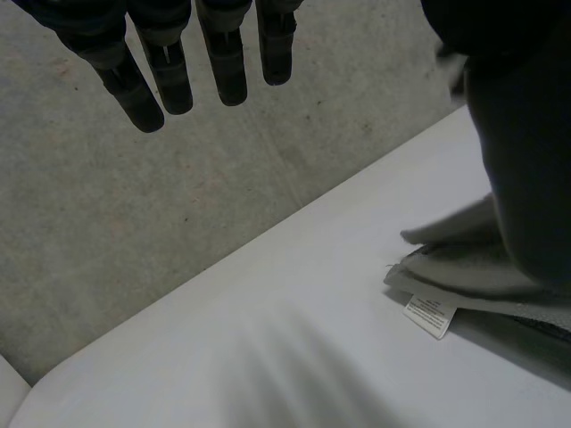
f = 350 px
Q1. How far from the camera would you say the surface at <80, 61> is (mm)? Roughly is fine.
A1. About 556 millimeters from the camera.

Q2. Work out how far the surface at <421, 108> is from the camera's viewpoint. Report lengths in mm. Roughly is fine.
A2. Looks like 796 millimeters.

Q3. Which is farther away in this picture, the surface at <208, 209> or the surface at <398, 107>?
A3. I'd go with the surface at <398, 107>.

